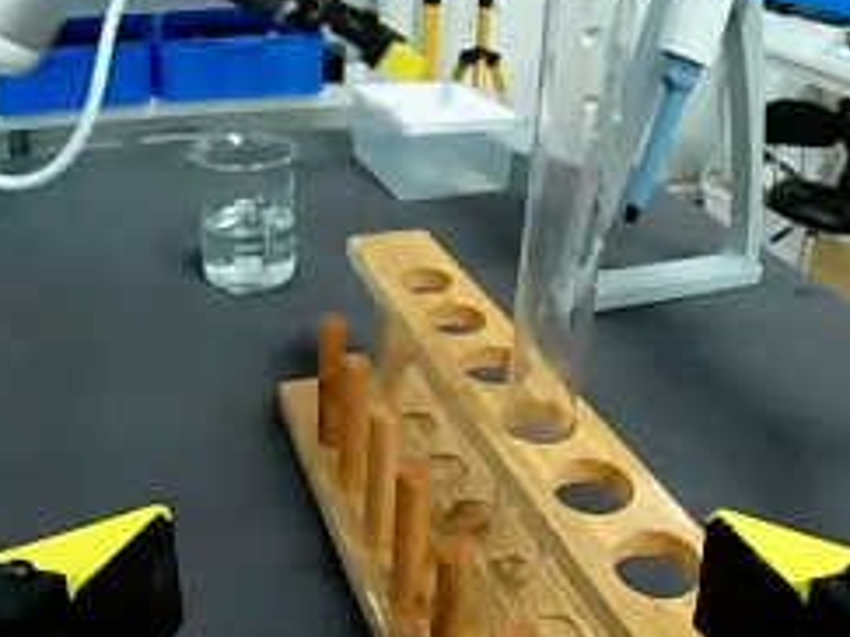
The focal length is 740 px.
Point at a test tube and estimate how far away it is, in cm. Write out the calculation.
Pixel: (575, 187)
Opposite edges: (525, 201), (612, 210)
Size in the image = √((612 - 525)² + (210 - 201)²) = 87 px
Actual size ≈ 2.2 cm
Depth = focal length · actual size / size in the image = 740 · 2.2 / 87 = 18.7 cm
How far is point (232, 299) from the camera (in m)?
0.43
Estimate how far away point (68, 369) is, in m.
0.35
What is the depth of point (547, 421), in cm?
20.7
